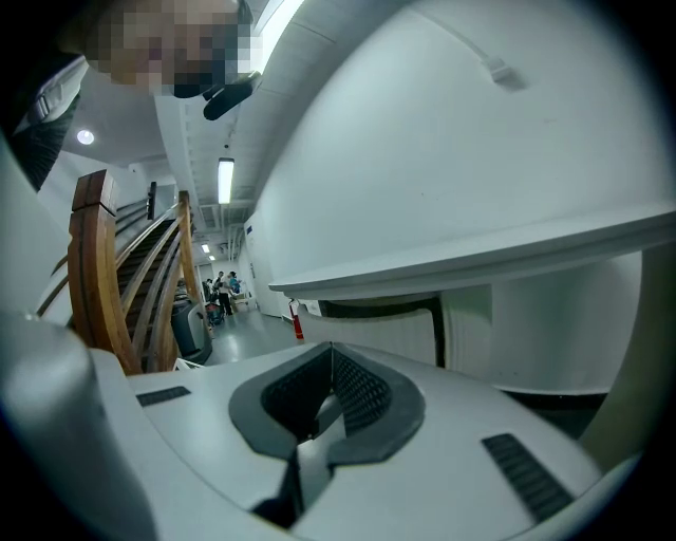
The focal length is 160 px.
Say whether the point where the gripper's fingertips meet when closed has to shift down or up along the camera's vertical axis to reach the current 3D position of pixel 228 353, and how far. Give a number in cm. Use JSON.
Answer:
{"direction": "down", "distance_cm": 97.7}

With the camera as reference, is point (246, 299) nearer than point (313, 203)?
No

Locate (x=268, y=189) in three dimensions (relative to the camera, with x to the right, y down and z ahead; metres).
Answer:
(-1.001, -1.095, 2.030)

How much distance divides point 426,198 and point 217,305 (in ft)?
13.189

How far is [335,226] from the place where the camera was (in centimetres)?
108.1

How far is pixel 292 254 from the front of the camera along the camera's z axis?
5.664ft

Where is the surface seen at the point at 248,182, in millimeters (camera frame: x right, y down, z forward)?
(-1663, -1552, 2501)

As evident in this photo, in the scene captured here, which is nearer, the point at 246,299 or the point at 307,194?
the point at 307,194

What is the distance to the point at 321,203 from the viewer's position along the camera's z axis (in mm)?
1160

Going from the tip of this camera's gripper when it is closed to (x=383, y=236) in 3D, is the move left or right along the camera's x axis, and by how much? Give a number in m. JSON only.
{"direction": "right", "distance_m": 0.236}

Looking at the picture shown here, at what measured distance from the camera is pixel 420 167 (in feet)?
1.870

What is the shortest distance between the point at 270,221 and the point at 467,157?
7.328ft

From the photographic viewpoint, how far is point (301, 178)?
132.6 cm

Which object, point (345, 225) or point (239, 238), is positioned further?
point (239, 238)

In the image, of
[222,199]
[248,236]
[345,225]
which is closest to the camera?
[345,225]

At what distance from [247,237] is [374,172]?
3182mm

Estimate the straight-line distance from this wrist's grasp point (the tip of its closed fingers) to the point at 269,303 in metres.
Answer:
3.058

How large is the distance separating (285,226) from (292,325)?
1.452 m

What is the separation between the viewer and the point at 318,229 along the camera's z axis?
49.29 inches

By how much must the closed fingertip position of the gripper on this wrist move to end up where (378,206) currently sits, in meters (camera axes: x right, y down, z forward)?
(0.211, -0.365, 0.679)

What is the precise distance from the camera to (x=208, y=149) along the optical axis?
1.447 meters

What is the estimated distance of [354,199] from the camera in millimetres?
902

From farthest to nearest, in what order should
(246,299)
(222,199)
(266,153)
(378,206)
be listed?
1. (246,299)
2. (222,199)
3. (266,153)
4. (378,206)

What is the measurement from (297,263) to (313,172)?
0.910 metres

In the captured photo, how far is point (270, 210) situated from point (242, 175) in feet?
3.531

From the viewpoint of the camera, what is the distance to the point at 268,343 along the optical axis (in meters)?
1.732

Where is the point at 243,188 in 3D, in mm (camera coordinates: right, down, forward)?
(-1850, -1509, 2631)
